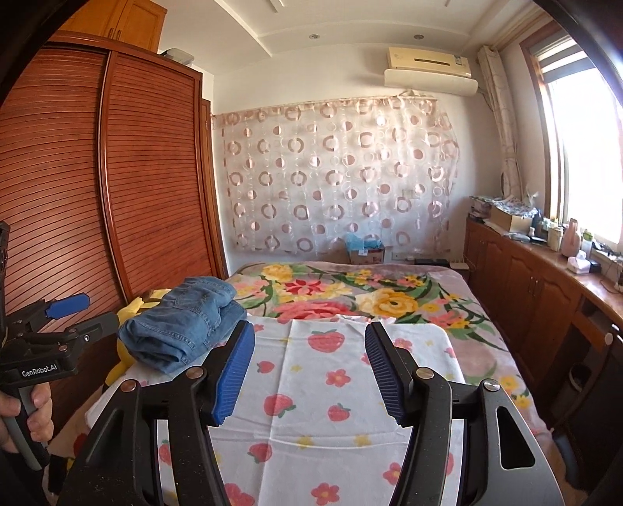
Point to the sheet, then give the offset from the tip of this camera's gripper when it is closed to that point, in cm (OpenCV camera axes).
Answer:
(331, 389), offset (3.1, 16.7, 23.5)

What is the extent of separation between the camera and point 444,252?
2055mm

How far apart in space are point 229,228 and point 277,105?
1336mm

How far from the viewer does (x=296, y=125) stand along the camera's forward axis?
6.444 ft

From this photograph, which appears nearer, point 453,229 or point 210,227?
point 210,227

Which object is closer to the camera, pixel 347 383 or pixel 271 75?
pixel 347 383

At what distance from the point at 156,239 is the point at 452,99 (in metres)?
2.488

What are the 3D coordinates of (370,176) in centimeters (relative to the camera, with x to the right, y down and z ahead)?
(51.3, -75.9, 201.5)

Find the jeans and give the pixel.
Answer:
[183, 323]

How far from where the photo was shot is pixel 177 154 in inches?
41.77

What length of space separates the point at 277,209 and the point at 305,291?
121.5 cm

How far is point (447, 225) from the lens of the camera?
6.493 ft

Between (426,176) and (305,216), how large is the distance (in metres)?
1.169

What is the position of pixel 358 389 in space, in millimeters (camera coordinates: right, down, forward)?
(77, 203, 362)

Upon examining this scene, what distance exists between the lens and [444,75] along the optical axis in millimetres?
1307

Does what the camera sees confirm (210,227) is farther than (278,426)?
Yes

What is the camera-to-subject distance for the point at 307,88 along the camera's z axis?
182.5cm

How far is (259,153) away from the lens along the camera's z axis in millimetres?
2115

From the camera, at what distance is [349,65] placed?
166.9cm
